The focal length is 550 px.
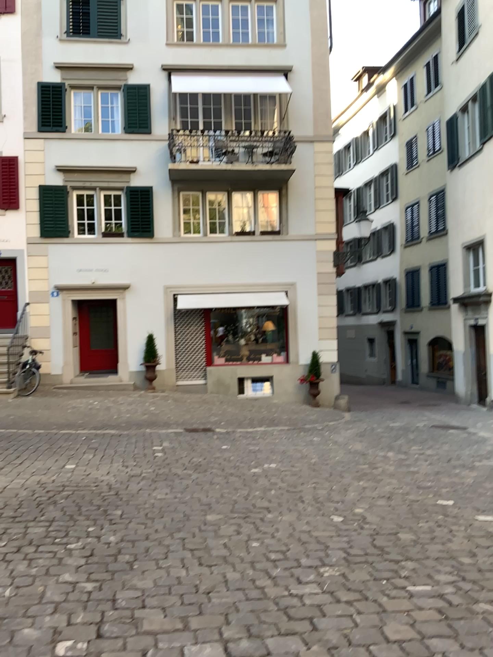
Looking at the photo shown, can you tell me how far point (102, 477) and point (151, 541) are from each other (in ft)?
5.53

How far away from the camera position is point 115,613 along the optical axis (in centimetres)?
256

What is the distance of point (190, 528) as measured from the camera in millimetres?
3691

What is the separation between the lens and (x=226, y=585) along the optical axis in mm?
2859

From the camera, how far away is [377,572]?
9.91 ft

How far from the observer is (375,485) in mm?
4738

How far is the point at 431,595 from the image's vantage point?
9.07 feet

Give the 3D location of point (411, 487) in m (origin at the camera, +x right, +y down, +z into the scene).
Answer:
(1.41, 1.41, 4.65)

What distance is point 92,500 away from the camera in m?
4.30

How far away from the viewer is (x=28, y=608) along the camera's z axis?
2602mm

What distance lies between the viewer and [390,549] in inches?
132

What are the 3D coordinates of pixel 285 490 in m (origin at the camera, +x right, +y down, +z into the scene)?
(0.33, 1.43, 4.62)

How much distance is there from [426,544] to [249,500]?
4.67 feet

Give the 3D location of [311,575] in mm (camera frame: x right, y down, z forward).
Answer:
(356, 1384, 2984)
